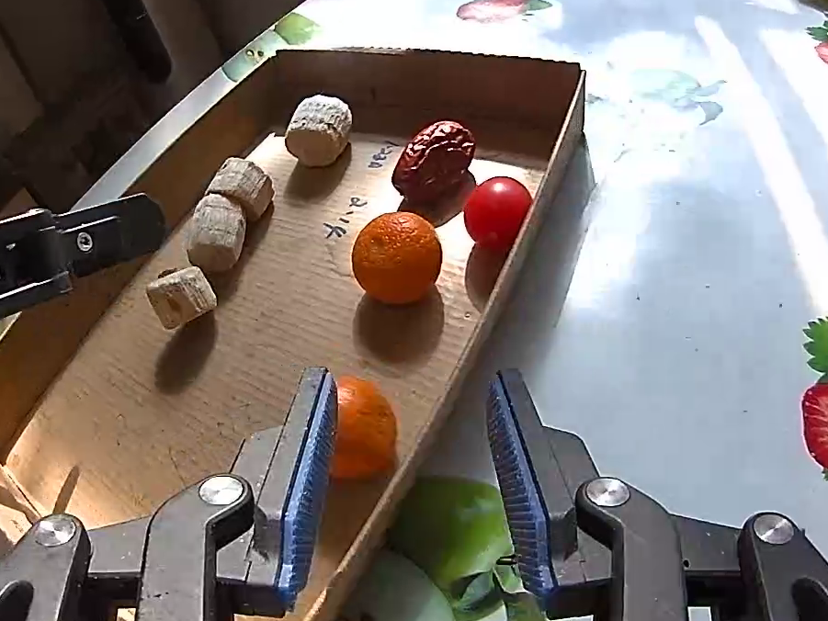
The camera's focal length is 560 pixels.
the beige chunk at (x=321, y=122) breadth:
3 cm
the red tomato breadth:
2 cm
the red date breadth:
3 cm
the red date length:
4 cm
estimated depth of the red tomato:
22 cm
